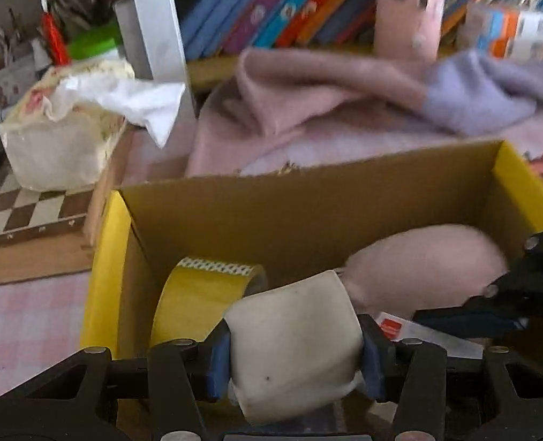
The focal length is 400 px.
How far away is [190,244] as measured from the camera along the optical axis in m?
0.233

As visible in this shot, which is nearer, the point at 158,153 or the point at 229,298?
the point at 229,298

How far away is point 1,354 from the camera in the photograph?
263mm

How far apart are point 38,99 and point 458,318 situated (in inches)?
12.92

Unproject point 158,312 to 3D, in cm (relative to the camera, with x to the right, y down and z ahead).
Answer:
(-5.7, 4.6, 19.2)

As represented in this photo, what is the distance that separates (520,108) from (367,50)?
0.216m

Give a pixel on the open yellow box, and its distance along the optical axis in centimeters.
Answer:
[108,255], 18.1 centimeters

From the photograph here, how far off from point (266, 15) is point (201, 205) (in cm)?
35.7

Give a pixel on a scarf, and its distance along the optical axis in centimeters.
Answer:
(352, 99), 39.7 centimeters

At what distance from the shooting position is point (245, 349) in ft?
0.405

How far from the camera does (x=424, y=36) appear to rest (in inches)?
16.50

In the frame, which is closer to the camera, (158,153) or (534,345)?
(534,345)

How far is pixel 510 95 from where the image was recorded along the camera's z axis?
0.413 m

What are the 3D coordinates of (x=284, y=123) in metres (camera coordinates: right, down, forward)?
(0.012, -0.091, 0.367)

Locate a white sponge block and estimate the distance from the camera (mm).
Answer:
(296,364), 118 mm

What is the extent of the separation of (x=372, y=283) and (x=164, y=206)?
0.124 m

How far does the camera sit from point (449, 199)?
0.228m

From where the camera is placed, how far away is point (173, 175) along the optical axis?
0.389 m

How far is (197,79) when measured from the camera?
0.463 m

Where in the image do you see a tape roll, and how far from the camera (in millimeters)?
(191,297), 196 millimeters

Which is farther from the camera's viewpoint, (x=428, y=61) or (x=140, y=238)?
(x=428, y=61)
